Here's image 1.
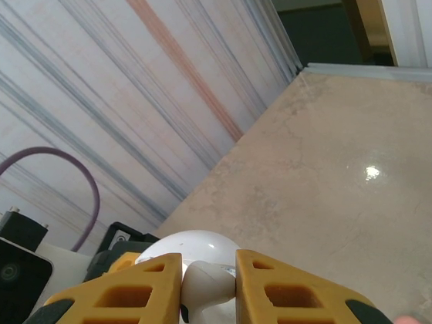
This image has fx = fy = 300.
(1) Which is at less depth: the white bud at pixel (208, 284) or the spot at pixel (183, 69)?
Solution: The white bud at pixel (208, 284).
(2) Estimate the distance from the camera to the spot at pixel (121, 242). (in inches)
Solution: 6.9 inches.
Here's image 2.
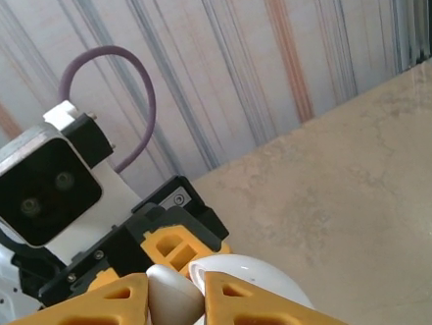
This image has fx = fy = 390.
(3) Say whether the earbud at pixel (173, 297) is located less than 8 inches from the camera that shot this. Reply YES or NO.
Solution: YES.
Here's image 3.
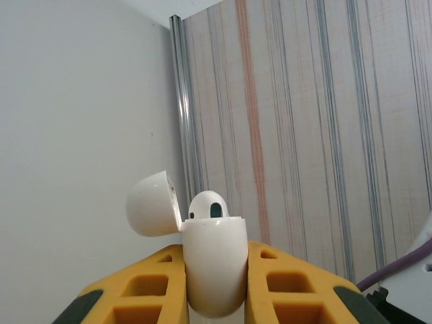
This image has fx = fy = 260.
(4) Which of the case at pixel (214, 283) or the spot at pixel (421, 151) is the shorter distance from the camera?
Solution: The case at pixel (214, 283).
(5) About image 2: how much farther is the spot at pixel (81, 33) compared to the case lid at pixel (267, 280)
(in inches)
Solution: 19.9 inches.
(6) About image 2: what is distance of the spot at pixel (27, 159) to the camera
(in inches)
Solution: 6.0 inches.
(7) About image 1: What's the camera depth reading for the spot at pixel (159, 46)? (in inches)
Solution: 26.3 inches.
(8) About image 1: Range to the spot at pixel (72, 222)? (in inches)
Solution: 27.0 inches.
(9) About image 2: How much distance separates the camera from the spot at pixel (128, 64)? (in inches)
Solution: 26.3 inches.
